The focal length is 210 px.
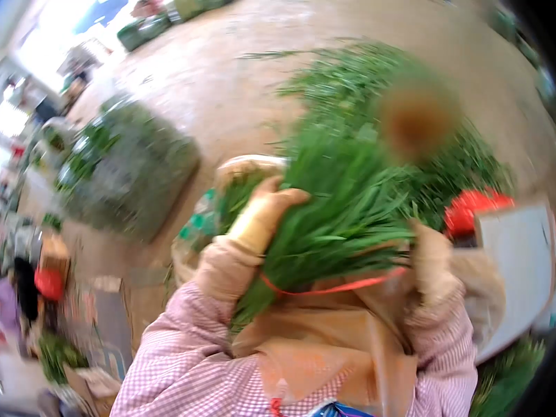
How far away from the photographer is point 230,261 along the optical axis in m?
0.280

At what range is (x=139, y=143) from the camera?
0.624m

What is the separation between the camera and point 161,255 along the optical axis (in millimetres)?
886

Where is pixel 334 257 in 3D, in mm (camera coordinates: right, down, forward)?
(82, 71, 297)

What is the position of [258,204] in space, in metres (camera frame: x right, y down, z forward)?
(-0.028, -0.005, 0.308)

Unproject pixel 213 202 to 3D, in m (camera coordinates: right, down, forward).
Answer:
(-0.261, -0.027, 0.838)

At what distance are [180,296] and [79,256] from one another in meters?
1.520

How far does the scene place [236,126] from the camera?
1062 mm

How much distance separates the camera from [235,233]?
292 millimetres

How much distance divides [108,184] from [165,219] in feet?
1.158

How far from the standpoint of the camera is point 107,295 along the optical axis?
88.6 centimetres

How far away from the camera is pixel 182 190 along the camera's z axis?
2.919 ft

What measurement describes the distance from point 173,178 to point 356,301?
79.9 cm

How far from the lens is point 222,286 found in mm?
285

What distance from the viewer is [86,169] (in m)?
0.491
